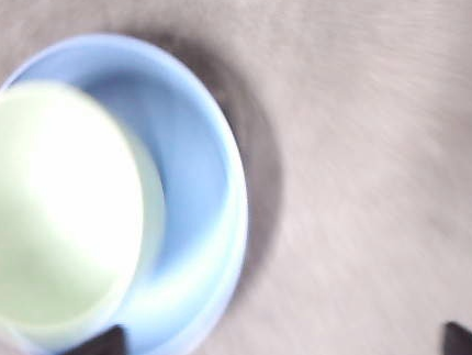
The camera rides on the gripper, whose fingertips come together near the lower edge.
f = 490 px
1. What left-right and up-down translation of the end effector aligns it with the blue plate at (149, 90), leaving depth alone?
0.079 m to the left, then 0.038 m up.
